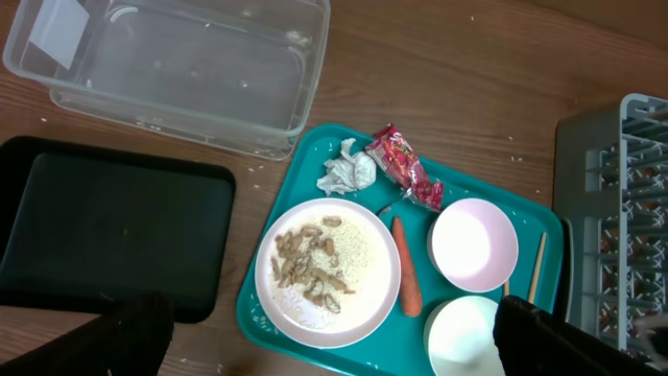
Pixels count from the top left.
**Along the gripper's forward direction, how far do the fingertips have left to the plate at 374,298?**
27 centimetres

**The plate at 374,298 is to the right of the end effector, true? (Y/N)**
Y

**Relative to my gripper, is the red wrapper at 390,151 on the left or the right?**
right

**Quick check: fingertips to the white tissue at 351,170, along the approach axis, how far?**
34 centimetres

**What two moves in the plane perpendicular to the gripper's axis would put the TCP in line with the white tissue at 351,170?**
right: 2 centimetres, then down: 10 centimetres

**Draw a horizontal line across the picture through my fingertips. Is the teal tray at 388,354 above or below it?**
below

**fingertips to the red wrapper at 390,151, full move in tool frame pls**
right: 7 centimetres, then down: 8 centimetres, then forward: 36 centimetres

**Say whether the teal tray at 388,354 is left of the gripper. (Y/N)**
N

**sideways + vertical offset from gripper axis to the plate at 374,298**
right: 5 centimetres, then down: 25 centimetres

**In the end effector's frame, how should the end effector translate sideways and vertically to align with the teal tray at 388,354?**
right: 7 centimetres, then down: 32 centimetres

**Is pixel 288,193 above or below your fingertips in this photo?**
above

